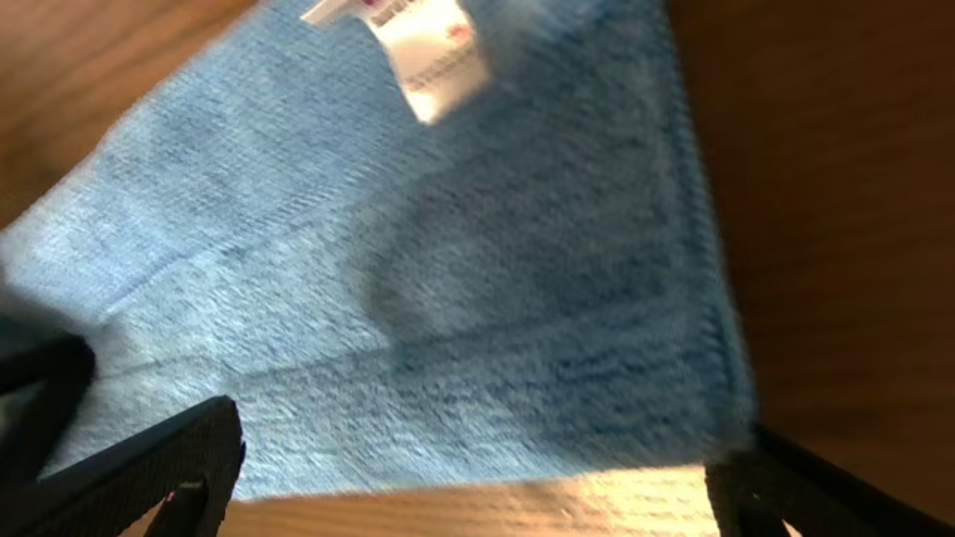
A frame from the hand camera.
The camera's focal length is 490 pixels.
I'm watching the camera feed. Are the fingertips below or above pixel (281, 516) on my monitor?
Above.
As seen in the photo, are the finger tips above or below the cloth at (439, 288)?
Below.
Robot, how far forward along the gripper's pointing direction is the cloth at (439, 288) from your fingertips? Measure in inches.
1 in.
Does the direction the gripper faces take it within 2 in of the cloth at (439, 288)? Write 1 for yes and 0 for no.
1
